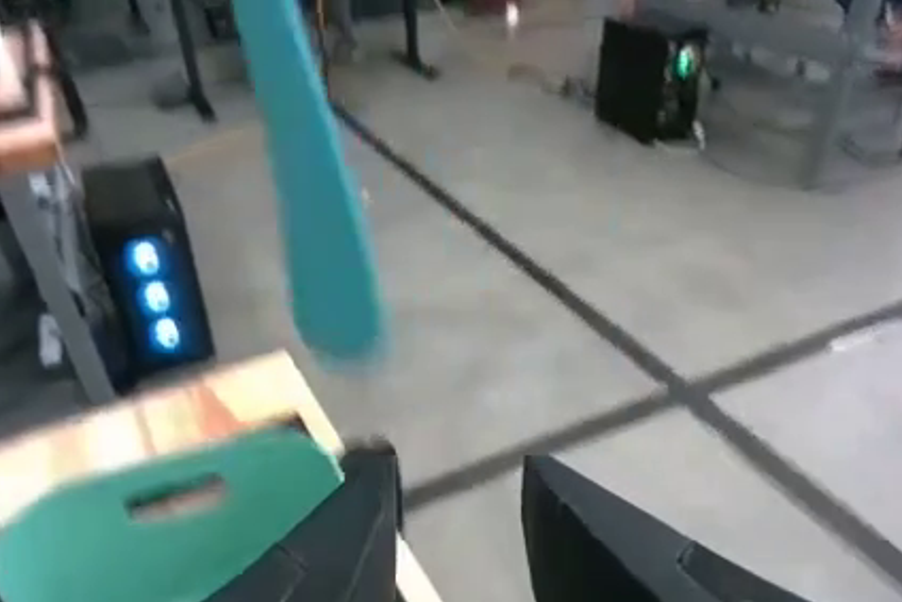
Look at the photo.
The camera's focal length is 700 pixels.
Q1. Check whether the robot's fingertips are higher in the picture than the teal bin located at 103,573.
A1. Yes

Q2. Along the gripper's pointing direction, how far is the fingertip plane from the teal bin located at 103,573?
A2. Approximately 24.8 cm

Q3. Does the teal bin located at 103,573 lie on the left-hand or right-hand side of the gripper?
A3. Left

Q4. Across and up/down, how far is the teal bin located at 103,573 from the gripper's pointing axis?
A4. 19.4 cm to the left, 19.9 cm down

